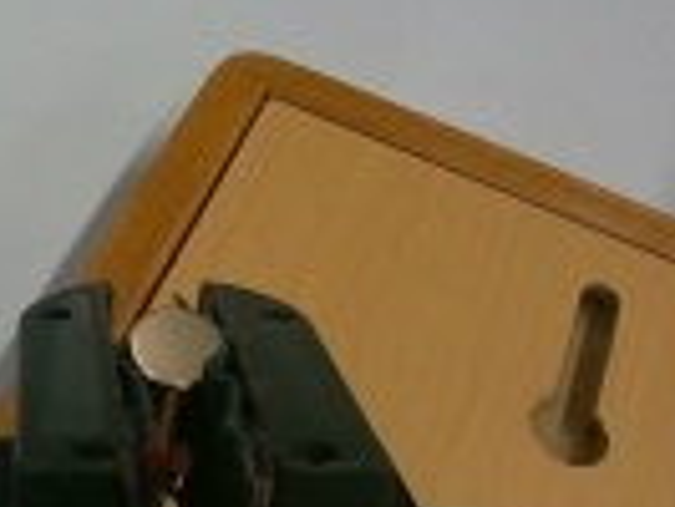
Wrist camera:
> Tell me the distance from the viewpoint to the spot at pixel <525, 73>.
Roughly 221 millimeters.
> Check: the spot at pixel <362, 2> nearer than 400 millimeters to camera? (Y/N)
Y
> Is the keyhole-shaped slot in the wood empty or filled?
Empty
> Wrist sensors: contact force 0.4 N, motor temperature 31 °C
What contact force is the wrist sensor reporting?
The reported contact force is 0.4 N.
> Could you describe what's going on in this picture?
Two dark gripper fingers are holding a small object with a round, shiny, flat head. Beyond them is a light wooden panel with a darker wooden border and a keyhole-shaped cutout. The background is a plain pale grey.
> Compare the depth of the spot at pixel <423, 154> and the spot at pixel <530, 352>. Which is farther?
The spot at pixel <423, 154> is further.
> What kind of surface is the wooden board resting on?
It appears to be resting on a plain, pale grey surface.
> At what distance from the camera does the small round-headed metal pin at <180, 347> appear?
Estimated at 91 millimeters.
